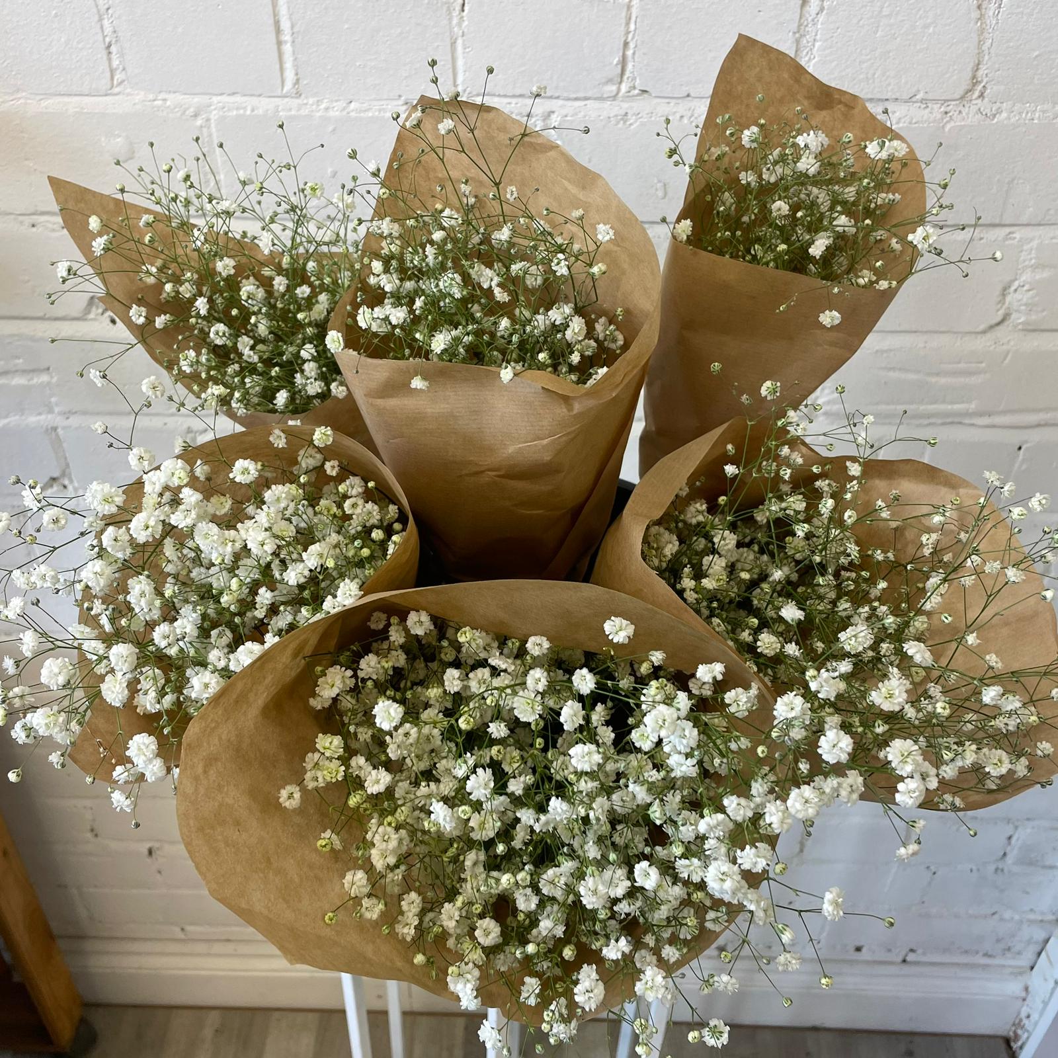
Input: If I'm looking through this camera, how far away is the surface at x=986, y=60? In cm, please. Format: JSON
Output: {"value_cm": 97.1}
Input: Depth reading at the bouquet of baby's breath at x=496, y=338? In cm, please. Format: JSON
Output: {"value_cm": 74.6}
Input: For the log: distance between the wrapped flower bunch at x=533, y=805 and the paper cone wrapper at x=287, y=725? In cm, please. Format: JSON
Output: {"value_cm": 12.9}
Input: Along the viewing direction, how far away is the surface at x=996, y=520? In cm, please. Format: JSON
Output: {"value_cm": 77.1}
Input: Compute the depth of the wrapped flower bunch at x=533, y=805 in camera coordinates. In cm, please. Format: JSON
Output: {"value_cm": 68.5}
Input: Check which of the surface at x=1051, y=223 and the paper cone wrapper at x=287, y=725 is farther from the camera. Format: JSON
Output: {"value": "surface at x=1051, y=223"}
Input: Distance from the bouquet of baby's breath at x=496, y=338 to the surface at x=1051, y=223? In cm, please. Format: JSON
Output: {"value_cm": 49.7}
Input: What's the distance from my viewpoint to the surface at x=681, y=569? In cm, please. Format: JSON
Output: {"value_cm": 78.3}
